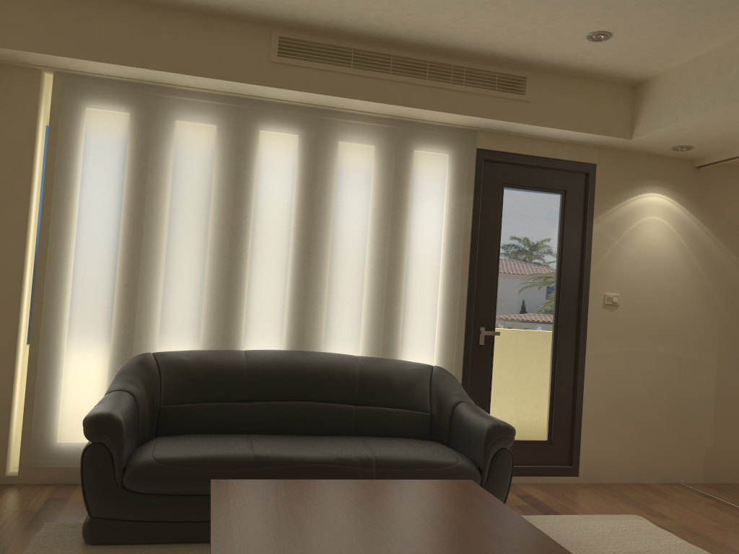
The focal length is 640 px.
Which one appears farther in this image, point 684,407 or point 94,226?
point 684,407

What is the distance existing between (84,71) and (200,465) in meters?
2.57

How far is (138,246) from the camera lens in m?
4.14

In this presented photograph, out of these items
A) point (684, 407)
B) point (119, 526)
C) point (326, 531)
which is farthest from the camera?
point (684, 407)

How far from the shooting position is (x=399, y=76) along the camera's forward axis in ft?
14.1

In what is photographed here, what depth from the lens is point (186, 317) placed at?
4210 mm

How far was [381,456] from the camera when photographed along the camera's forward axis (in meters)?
3.48

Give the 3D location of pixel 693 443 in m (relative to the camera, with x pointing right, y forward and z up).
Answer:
(2.61, 5.15, -1.34)

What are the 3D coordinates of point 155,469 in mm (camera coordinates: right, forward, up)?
(-1057, 3162, -950)

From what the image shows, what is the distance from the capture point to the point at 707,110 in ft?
13.1

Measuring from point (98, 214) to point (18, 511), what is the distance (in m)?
1.79

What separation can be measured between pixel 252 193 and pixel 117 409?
1.70 meters

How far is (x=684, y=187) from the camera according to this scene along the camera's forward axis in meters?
5.17

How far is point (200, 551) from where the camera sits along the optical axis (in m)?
3.13

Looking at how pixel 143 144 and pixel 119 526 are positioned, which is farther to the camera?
pixel 143 144

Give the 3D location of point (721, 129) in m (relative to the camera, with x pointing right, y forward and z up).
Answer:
(2.37, 4.32, 1.00)

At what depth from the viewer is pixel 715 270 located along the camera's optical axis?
5.23 metres

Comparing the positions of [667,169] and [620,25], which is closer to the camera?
[620,25]

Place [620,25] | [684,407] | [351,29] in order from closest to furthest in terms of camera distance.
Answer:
1. [620,25]
2. [351,29]
3. [684,407]

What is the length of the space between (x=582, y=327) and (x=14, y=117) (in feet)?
13.8

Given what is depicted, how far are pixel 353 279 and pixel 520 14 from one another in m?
1.99

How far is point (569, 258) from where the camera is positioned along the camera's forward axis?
494cm

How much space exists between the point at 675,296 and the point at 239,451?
3696 mm
